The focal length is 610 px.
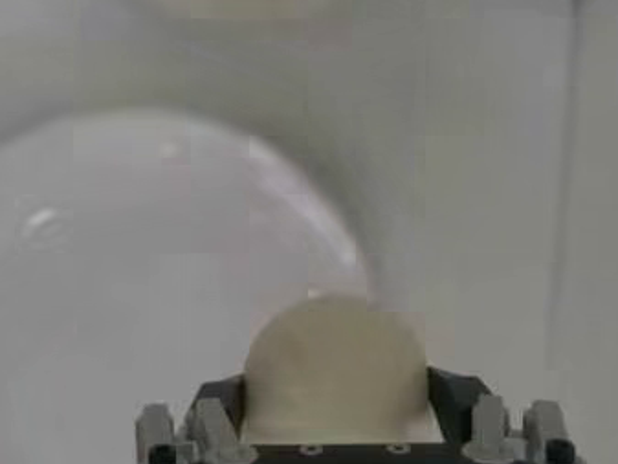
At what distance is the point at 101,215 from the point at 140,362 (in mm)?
99

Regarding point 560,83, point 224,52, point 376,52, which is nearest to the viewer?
point 224,52

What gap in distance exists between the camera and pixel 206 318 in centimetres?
41.0

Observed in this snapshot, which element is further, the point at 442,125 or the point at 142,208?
the point at 442,125

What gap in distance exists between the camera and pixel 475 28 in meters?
0.494

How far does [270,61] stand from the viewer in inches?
17.13

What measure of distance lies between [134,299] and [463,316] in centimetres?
25.5

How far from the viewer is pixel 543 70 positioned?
51.5cm

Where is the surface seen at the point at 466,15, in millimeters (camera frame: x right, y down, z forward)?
(128, -174, 491)

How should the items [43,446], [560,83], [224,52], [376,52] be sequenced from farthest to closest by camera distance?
[560,83] → [376,52] → [224,52] → [43,446]

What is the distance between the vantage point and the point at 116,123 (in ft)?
1.220

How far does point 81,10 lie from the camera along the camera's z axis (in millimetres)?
392

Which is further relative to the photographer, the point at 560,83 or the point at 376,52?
the point at 560,83

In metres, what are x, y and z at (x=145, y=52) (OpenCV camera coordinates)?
(-0.108, -0.119, 0.406)

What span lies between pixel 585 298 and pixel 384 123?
220 mm

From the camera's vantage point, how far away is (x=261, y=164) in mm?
406

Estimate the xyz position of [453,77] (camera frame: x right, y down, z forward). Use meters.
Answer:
(0.116, -0.123, 0.486)

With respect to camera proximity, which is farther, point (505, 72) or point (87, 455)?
point (505, 72)

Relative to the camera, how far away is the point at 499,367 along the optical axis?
495 mm

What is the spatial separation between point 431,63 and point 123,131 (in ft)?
0.807

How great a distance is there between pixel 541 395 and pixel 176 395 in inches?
12.14

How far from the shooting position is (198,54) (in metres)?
0.418

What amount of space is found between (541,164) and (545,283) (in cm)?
10.1
